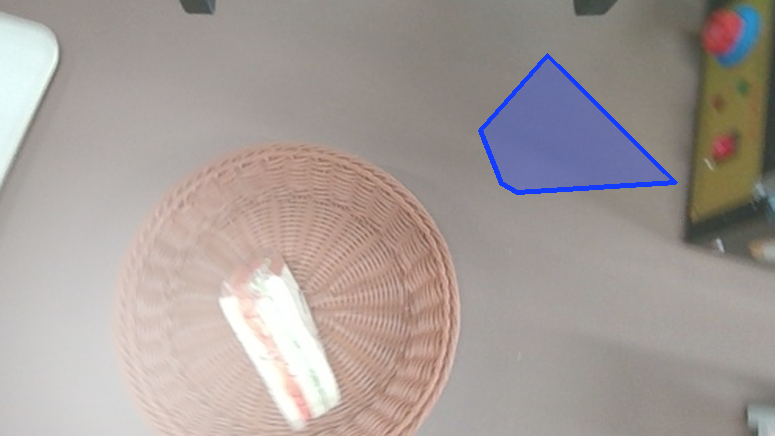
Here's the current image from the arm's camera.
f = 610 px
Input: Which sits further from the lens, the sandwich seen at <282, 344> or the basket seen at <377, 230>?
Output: the basket
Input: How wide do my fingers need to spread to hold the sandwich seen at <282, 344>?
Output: 2.2 inches
